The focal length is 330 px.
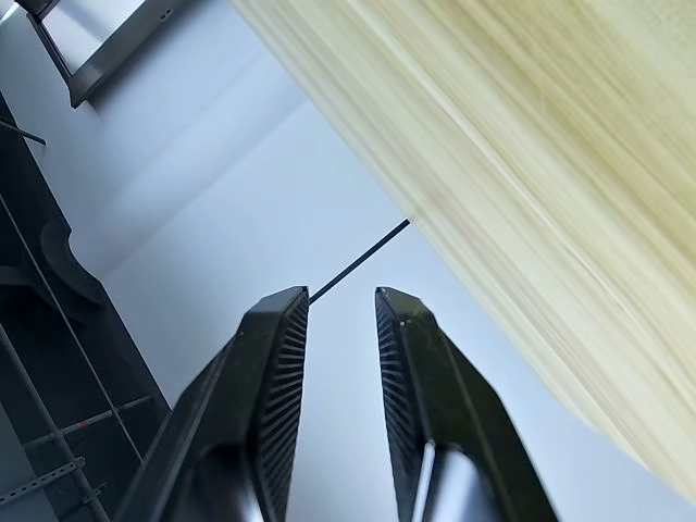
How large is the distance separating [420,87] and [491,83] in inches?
3.96

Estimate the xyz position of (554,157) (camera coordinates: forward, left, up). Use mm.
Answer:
(198, -122, 73)

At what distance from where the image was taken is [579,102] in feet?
0.512

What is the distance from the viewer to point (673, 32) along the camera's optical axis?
0.335 ft

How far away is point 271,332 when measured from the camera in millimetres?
66

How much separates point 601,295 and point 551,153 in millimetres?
129

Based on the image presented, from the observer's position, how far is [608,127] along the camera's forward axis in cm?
15.1

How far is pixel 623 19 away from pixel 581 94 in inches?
1.58

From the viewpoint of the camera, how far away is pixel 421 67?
0.865 ft

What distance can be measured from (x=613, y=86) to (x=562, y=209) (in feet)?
0.338

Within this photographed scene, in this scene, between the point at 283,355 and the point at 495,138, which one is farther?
the point at 495,138

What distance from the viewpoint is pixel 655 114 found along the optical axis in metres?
0.127

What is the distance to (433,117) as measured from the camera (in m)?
0.308

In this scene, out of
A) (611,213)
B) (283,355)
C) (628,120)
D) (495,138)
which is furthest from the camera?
(495,138)

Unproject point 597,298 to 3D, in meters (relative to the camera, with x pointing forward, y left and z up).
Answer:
(0.266, -0.199, -0.016)

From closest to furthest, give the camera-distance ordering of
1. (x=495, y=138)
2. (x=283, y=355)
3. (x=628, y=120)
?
(x=283, y=355), (x=628, y=120), (x=495, y=138)

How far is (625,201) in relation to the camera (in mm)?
172

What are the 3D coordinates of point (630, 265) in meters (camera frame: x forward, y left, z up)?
(0.204, -0.173, 0.008)

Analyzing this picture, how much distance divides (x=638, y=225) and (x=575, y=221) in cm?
4.8

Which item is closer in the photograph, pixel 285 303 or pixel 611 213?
pixel 285 303

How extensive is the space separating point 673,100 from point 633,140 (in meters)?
0.028

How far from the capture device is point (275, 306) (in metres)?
0.074
